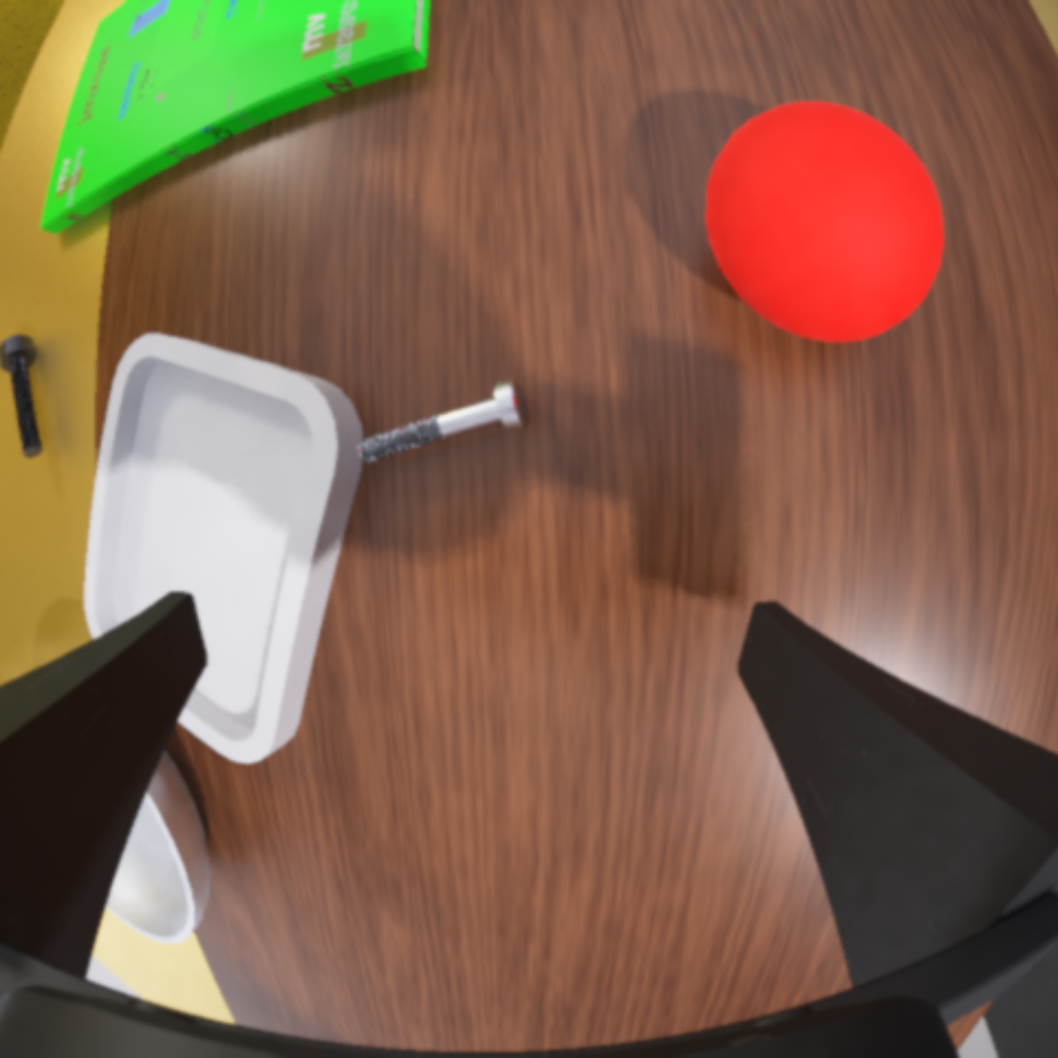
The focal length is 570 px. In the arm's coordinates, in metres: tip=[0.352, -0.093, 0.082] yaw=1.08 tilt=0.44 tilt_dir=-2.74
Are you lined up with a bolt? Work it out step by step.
Bolt: pixel (455, 422)
Going straight down, the gripper lands at: (529, 593)
Offset right in the image ≈ -0.017 m
Offset up in the image ≈ 0.040 m
Image right, in the arm's axes = (cos(yaw), sin(yaw)) = (cos(1.08), sin(1.08)) = (0.471, 0.882)
Image up, in the arm's axes = (-sin(yaw), cos(yaw)) = (-0.882, 0.471)
Move = offset right × image right + offset up × image up = -0.017 × (0.471, 0.882) + 0.040 × (-0.882, 0.471) = (-0.043, 0.004) m
New position = tip + move = (0.352, -0.093) + (-0.043, 0.004) = (0.309, -0.089) m
Length of the move = √((-0.043)² + 0.004²) = 0.043 m
Lined up (within 0.02 m)? 0.043 ≥ 0.02, so no
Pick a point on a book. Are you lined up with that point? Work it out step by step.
Book: pixel (212, 82)
Going straight down, the gripper lands at: (529, 593)
Offset right in the image ≈ -0.114 m
Offset up in the image ≈ 0.169 m
Image right, in the arm's axes = (cos(yaw), sin(yaw)) = (cos(1.08), sin(1.08)) = (0.471, 0.882)
Image up, in the arm's axes = (-sin(yaw), cos(yaw)) = (-0.882, 0.471)
Move = offset right × image right + offset up × image up = -0.114 × (0.471, 0.882) + 0.169 × (-0.882, 0.471) = (-0.203, -0.021) m
New position = tip + move = (0.352, -0.093) + (-0.203, -0.021) = (0.149, -0.114) m
Length of the move = √((-0.203)² + (-0.021)²) = 0.204 m
Lined up (within 0.02 m)? 0.204 ≥ 0.02, so no
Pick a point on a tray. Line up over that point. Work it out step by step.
Tray: pixel (225, 523)
Going straight down, the gripper lands at: (529, 593)
Offset right in the image ≈ -0.094 m
Offset up in the image ≈ 0.012 m
Image right, in the arm's axes = (cos(yaw), sin(yaw)) = (cos(1.08), sin(1.08)) = (0.471, 0.882)
Image up, in the arm's axes = (-sin(yaw), cos(yaw)) = (-0.882, 0.471)
Move = offset right × image right + offset up × image up = -0.094 × (0.471, 0.882) + 0.012 × (-0.882, 0.471) = (-0.055, -0.077) m
New position = tip + move = (0.352, -0.093) + (-0.055, -0.077) = (0.297, -0.170) m
Length of the move = √((-0.055)² + (-0.077)²) = 0.095 m
Lined up already (within 0.02 m)? 0.095 ≥ 0.02, so no
